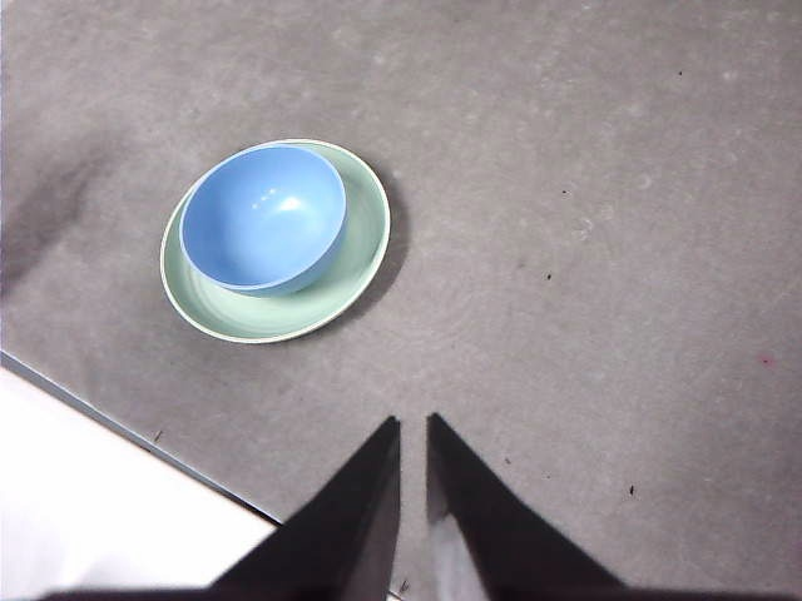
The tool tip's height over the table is 28.7 cm.
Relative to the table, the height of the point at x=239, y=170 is 5.2 cm.
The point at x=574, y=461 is 0.0 cm above the table.
